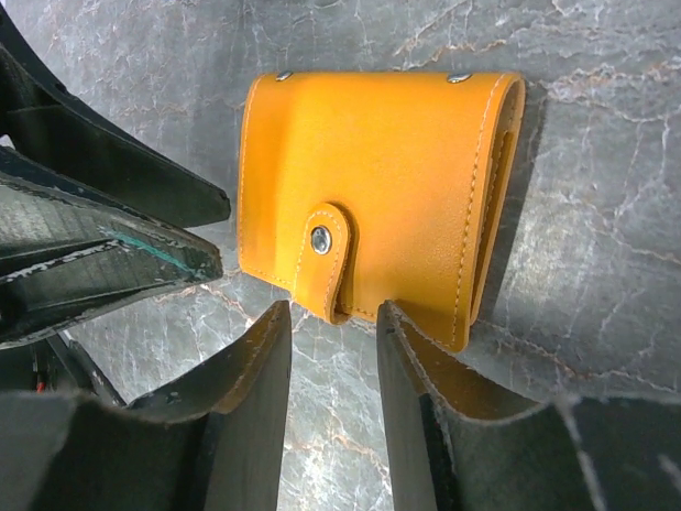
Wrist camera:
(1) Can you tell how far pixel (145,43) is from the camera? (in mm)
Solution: 279 millimetres.
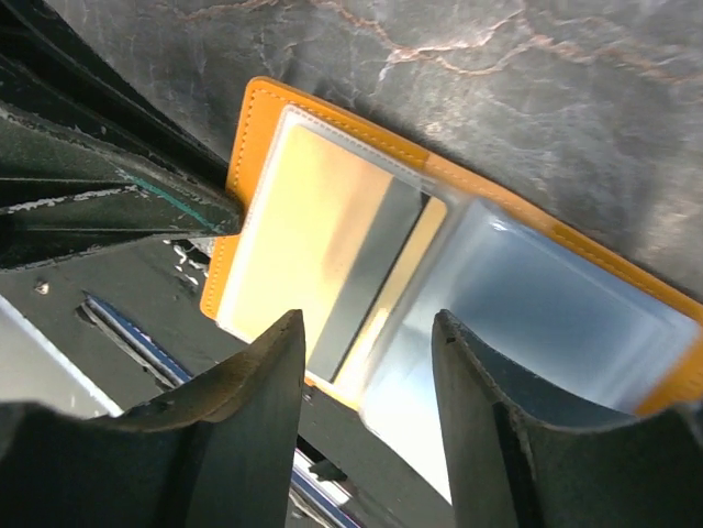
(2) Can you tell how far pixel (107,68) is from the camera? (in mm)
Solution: 146 millimetres.
